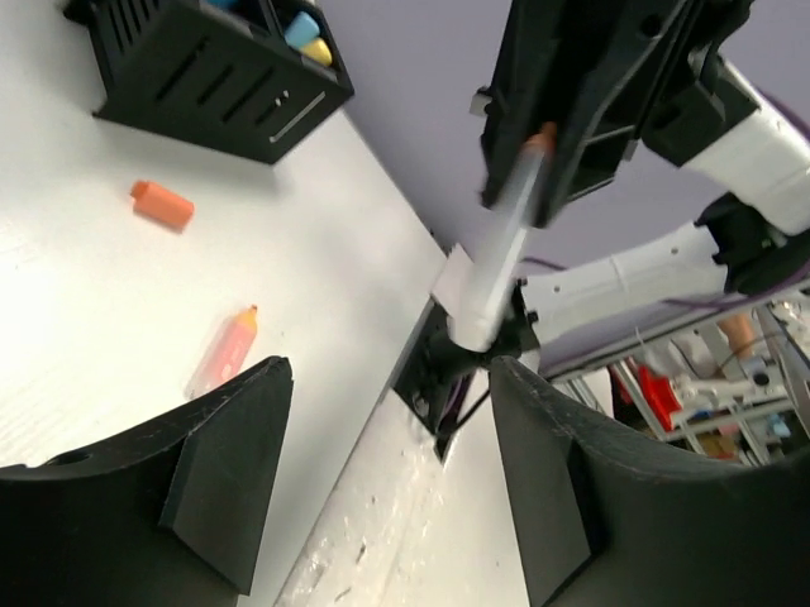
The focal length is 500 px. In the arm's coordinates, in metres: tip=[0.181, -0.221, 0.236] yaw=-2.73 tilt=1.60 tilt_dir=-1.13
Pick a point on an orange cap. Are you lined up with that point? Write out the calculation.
Orange cap: pixel (158, 202)
Going straight down, the gripper lands at: (80, 530)
Offset right in the picture ≈ -0.045 m (as if seen from straight overhead; perspective puts the point's pixel right of the landing spot)
Offset up in the picture ≈ 0.229 m
Picture right, in the arm's axes = (cos(yaw), sin(yaw)) = (cos(-2.73), sin(-2.73)) = (-0.916, -0.400)
Picture up, in the arm's axes = (-sin(yaw), cos(yaw)) = (0.400, -0.916)
Move = offset right × picture right + offset up × picture up = -0.045 × (-0.916, -0.400) + 0.229 × (0.400, -0.916) = (0.133, -0.192) m
Target = tip + move = (0.181, -0.221) + (0.133, -0.192) = (0.314, -0.413) m
Distance to move = √(0.133² + (-0.192)²) = 0.234 m
Lined up (within 0.02 m)? 0.234 ≥ 0.02, so no
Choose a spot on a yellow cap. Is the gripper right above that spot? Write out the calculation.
Yellow cap: pixel (319, 51)
Going straight down, the gripper lands at: (80, 530)
Offset right in the picture ≈ -0.004 m
Offset up in the picture ≈ 0.403 m
Picture right, in the arm's axes = (cos(yaw), sin(yaw)) = (cos(-2.73), sin(-2.73)) = (-0.916, -0.400)
Picture up, in the arm's axes = (-sin(yaw), cos(yaw)) = (0.400, -0.916)
Move = offset right × picture right + offset up × picture up = -0.004 × (-0.916, -0.400) + 0.403 × (0.400, -0.916) = (0.165, -0.368) m
Target = tip + move = (0.181, -0.221) + (0.165, -0.368) = (0.346, -0.589) m
Distance to move = √(0.165² + (-0.368)²) = 0.403 m
Lined up (within 0.02 m)? 0.403 ≥ 0.02, so no
